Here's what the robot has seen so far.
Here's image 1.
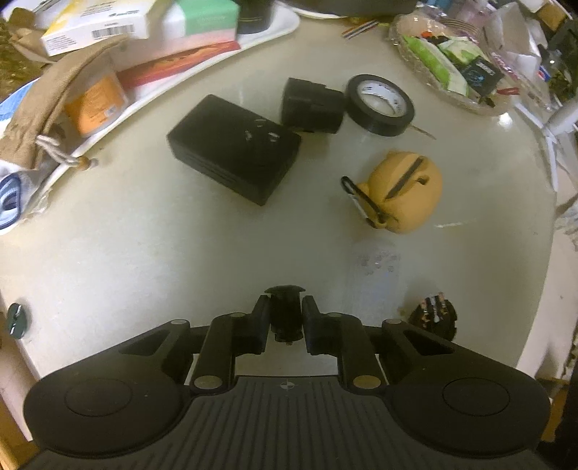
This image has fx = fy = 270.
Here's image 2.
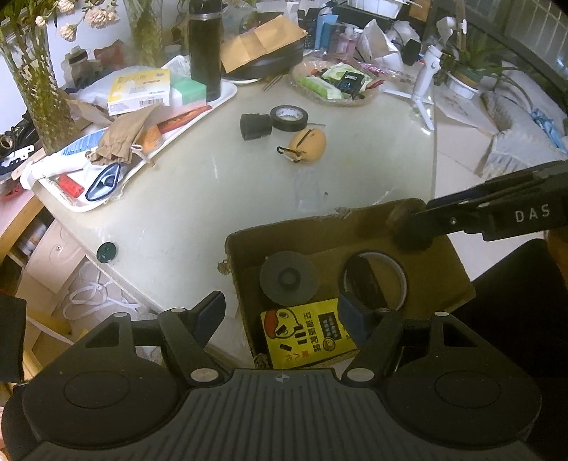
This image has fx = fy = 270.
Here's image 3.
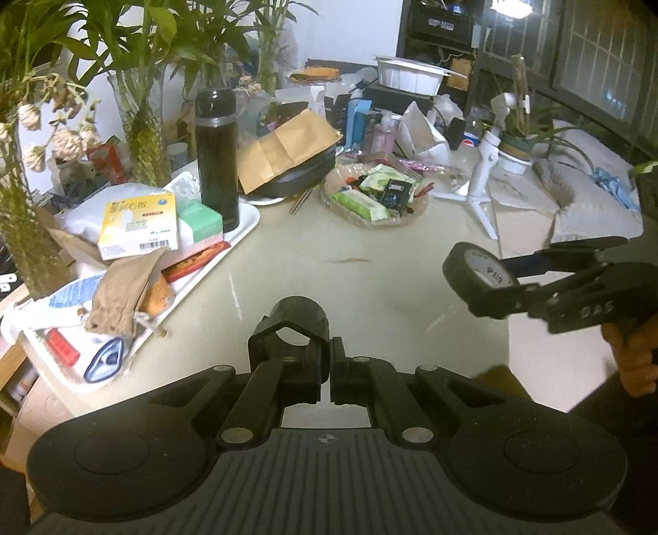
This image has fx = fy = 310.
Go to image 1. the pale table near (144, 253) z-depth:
16.9 centimeters
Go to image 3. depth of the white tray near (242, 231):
48.7 centimeters
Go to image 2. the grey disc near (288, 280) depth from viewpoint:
24.8 centimeters
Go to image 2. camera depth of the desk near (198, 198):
35.3 centimeters
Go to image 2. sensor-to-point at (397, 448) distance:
3.3 centimeters
